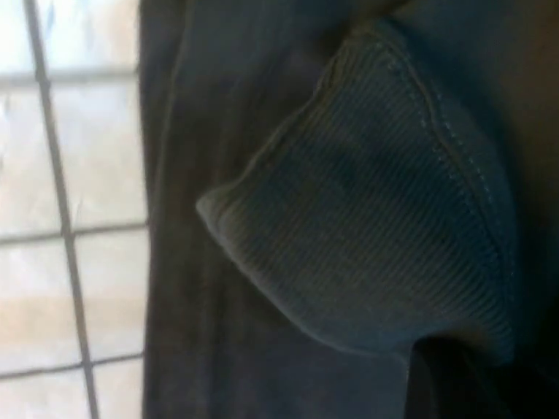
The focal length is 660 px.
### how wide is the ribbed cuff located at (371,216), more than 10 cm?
no

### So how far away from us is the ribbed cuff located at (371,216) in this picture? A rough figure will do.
I'd say 14 cm.

